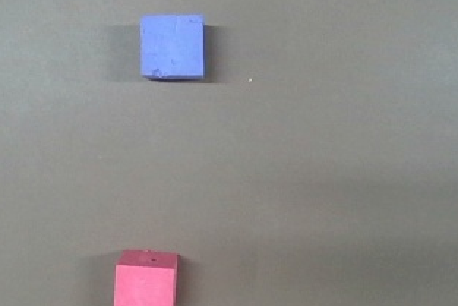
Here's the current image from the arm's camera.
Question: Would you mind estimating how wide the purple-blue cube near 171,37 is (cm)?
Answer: 6.1 centimeters

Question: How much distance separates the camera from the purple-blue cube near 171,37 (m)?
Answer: 0.551 meters

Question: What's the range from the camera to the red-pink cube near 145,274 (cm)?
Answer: 57.3 centimeters

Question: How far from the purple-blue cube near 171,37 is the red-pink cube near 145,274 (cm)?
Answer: 23.7 centimeters

